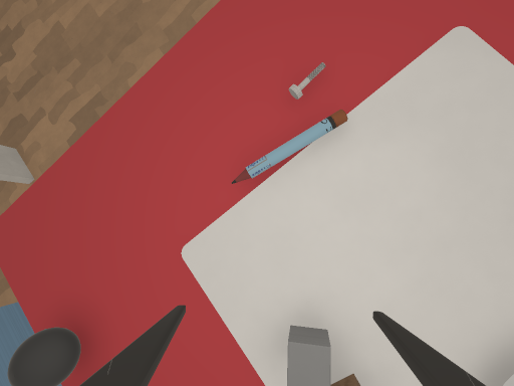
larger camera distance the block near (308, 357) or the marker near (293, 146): the marker
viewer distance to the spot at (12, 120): 124 centimeters
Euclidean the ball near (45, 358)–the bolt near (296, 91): 35 centimeters
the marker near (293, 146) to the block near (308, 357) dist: 18 centimeters
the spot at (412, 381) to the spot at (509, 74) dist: 29 centimeters
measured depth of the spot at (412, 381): 21 centimeters
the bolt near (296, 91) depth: 25 centimeters
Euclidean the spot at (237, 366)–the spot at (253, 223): 14 centimeters
